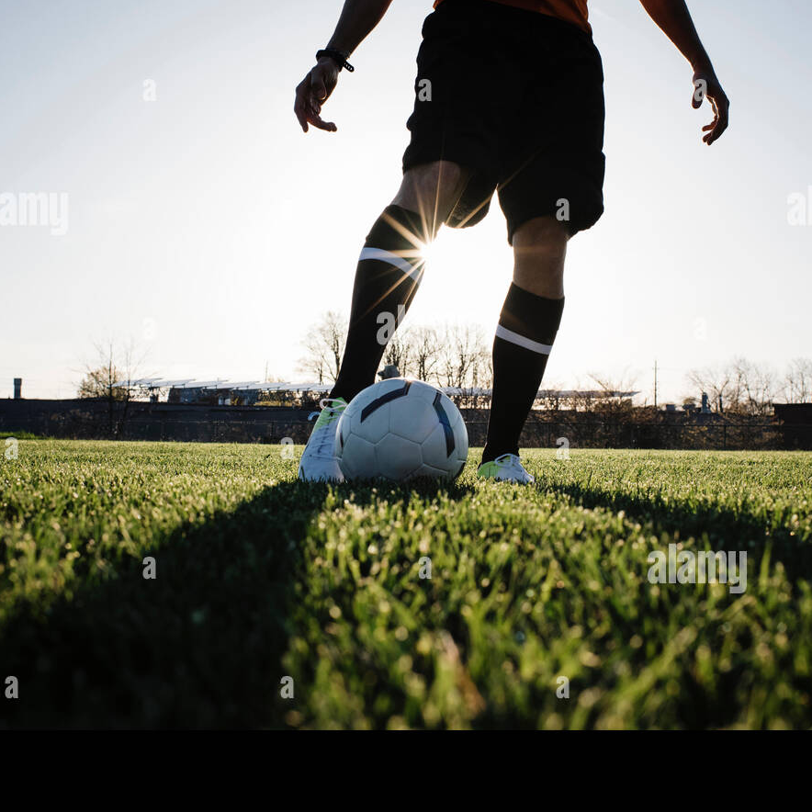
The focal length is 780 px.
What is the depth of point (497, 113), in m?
1.383
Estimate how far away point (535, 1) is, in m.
1.473
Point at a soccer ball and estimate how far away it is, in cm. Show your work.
Location: (401, 434)
Edge pixels: (335, 434), (467, 433)
Span in the image = √((467 − 335)² + (434 − 433)²) = 132 px
Real span ≈ 23.0 cm
Distance from the camera = focal length × real span ÷ span in the image = 780 × 23.0 ÷ 132 = 135.9 cm
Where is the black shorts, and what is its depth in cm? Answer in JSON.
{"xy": [511, 112], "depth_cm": 141.2}
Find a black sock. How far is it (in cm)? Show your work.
Location: (381, 294)
Edge pixels: (347, 399), (407, 210)
Span in the image = √((407 − 347)² + (399 − 210)²) = 198 px
Real span ≈ 34.9 cm
Distance from the camera = focal length × real span ÷ span in the image = 780 × 34.9 ÷ 198 = 137.5 cm
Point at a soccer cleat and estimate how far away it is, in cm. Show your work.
Location: (322, 445)
Edge pixels: (315, 481), (335, 398)
Span in the image = √((335 − 315)² + (481 − 398)²) = 85 px
Real span ≈ 15.5 cm
Distance from the camera = focal length × real span ÷ span in the image = 780 × 15.5 ÷ 85 = 142.2 cm
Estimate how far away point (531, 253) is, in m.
1.519
